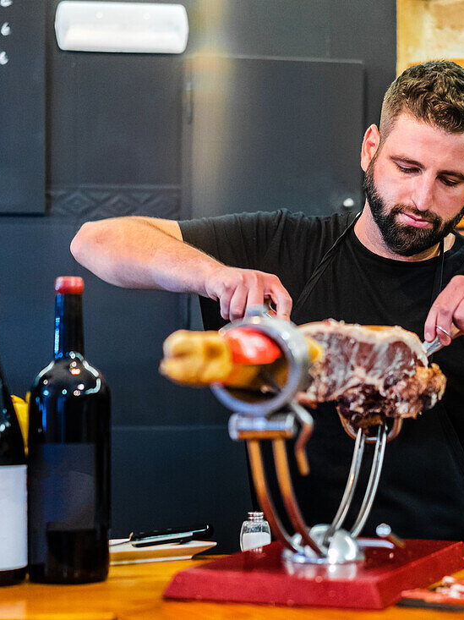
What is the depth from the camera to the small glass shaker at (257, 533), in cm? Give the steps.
Edges: (254, 511), (254, 549)
Real size parallel to the image plane ≈ 5.8 cm
Size in pixels = 549 - 511 = 38 px
Focal length ≈ 920 px
Distance from the camera = focal length × real size / size in pixels = 920 × 5.8 / 38 = 140.4 cm
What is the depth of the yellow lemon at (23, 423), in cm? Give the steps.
Edges: (12, 395), (27, 454)
Real size parallel to the image plane ≈ 7.4 cm
Size in pixels = √((27 - 12)² + (454 - 395)²) = 61 px
Distance from the camera = focal length × real size / size in pixels = 920 × 7.4 / 61 = 111.6 cm
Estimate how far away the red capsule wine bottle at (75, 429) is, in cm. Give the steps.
Edges: (69, 277), (69, 583)
Real size parallel to the image plane ≈ 34.2 cm
Size in pixels = 583 - 277 = 306 px
Distance from the camera = focal length × real size / size in pixels = 920 × 34.2 / 306 = 102.8 cm
